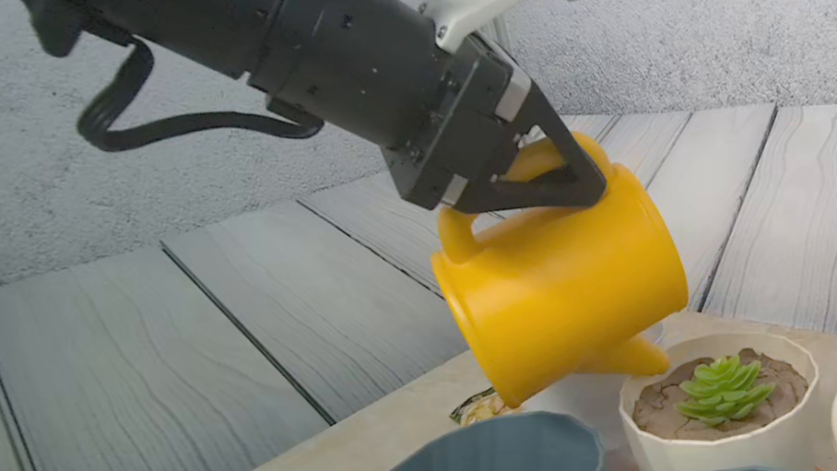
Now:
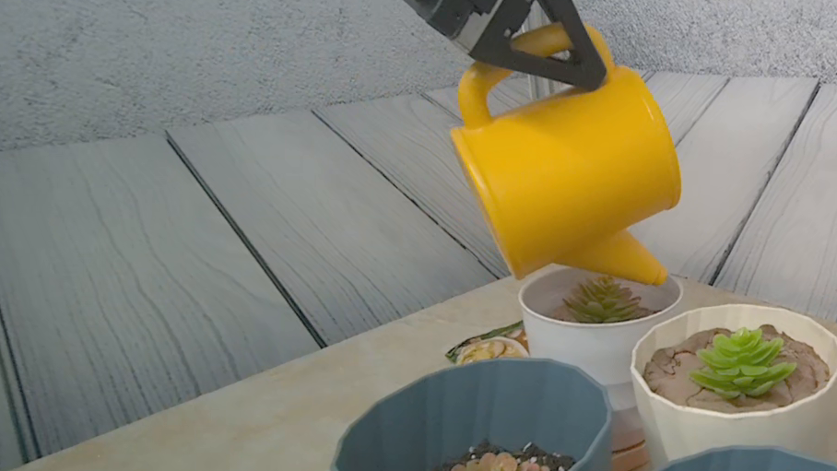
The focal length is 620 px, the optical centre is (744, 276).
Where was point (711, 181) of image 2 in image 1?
[687, 213]
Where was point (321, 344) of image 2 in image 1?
[329, 421]
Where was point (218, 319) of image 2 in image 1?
[229, 413]
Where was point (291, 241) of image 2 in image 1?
[291, 327]
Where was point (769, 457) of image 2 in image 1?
out of view
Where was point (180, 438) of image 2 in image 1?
out of view
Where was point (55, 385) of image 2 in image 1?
out of view
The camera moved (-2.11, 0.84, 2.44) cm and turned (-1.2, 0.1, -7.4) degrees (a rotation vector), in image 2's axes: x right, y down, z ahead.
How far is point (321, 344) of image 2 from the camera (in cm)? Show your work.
In image 1: (329, 421)
Lens distortion: small, but non-square pixels can throw off triangulation
Estimated depth ≈ 69.8 cm
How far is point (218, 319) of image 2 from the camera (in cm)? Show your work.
In image 1: (229, 413)
Lens distortion: small, but non-square pixels can throw off triangulation
Estimated depth ≈ 62.4 cm
